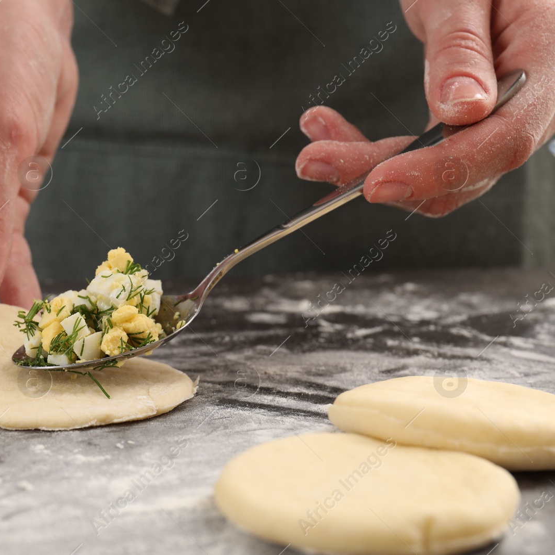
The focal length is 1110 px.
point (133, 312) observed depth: 34 centimeters
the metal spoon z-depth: 36 centimeters
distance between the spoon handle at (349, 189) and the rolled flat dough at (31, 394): 12 centimeters
